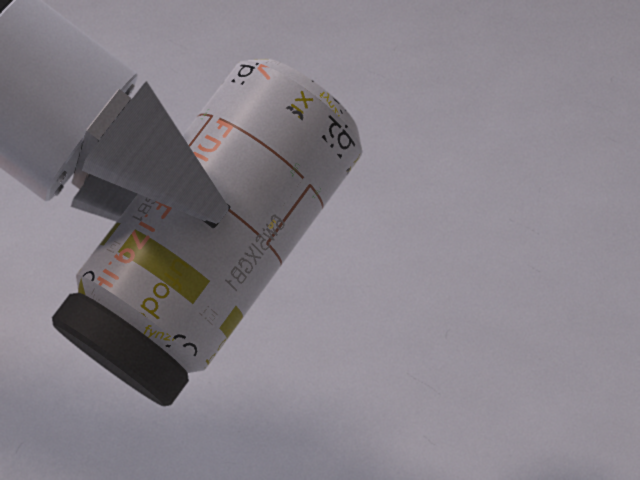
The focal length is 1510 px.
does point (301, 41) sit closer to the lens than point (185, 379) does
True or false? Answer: false
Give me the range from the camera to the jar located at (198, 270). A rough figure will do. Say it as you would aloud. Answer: fifty-five centimetres
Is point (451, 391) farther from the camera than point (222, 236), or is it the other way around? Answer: point (451, 391)
